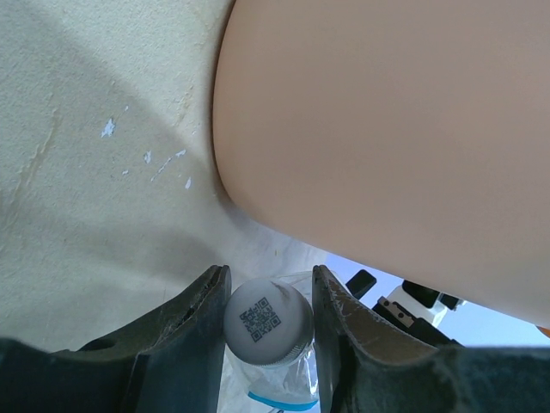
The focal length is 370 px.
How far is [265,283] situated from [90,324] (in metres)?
0.102

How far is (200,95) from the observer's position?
20.7 cm

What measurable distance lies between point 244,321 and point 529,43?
15.2cm

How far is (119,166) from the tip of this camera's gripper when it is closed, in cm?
8.1

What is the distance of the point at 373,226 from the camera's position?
0.663 ft

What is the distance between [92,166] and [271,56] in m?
0.100

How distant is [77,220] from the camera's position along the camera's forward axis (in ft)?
0.499

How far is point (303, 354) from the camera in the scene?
0.126 meters

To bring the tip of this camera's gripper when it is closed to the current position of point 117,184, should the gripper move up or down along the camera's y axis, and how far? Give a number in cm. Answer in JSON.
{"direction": "up", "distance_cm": 3.5}

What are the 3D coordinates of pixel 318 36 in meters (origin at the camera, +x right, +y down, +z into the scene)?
(0.021, -0.080, 0.174)

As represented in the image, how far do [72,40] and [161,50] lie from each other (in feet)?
0.154

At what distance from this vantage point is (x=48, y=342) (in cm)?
15.5

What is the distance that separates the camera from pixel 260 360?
4.57 inches

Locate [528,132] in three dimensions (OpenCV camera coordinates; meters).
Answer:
(0.104, -0.030, 0.146)

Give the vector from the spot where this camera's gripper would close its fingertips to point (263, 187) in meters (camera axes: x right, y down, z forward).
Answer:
(-0.005, -0.037, 0.076)

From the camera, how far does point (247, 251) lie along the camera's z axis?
0.343 metres

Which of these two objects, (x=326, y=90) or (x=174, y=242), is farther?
(x=174, y=242)

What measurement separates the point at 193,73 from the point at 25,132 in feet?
0.311

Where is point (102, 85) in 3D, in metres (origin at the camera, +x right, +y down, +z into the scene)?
(-0.067, -0.047, 0.146)

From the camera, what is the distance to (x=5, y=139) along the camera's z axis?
0.387 feet

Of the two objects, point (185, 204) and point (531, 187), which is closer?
point (531, 187)

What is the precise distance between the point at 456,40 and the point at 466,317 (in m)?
0.735

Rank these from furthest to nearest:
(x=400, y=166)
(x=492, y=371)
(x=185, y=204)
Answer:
(x=185, y=204) > (x=400, y=166) > (x=492, y=371)

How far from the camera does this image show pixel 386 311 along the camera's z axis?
39.7 cm

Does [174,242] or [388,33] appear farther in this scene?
[174,242]

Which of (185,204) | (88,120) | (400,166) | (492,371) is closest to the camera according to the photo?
(492,371)

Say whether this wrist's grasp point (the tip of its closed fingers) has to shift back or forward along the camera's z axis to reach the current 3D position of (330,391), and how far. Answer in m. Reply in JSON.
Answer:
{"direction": "back", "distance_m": 0.060}
